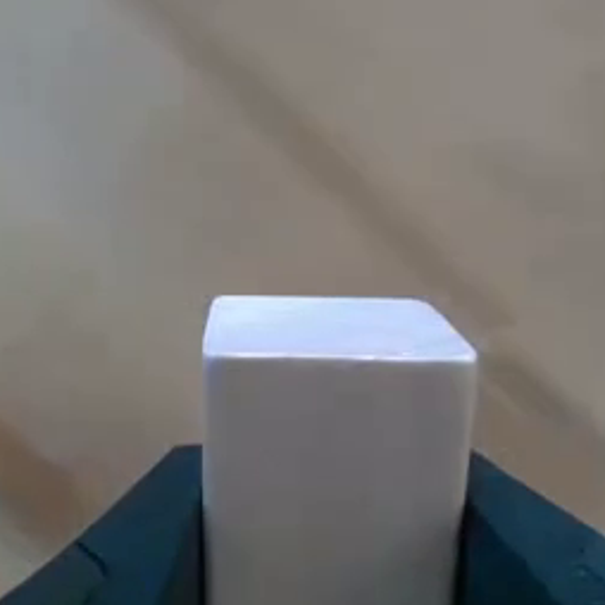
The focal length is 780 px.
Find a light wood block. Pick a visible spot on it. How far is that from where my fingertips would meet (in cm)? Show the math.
Where the fingertips would meet: at (313, 476), depth ≈ 10.9 cm
Light wood block: at (339, 463), depth ≈ 8.0 cm
Forward = object depth - fingertip depth = 8.0 - 10.9 = -2.9 cm
Right of the fingertips ≈ 0.0 cm
Down from the fingertips ≈ -0.6 cm
Straight-line distance = √(forward² + right² + down²) = √((-2.9)² + 0.0² + (-0.6)²) = 3.0 cm
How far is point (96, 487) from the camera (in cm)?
14.0
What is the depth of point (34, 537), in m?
0.142
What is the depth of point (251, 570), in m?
0.083
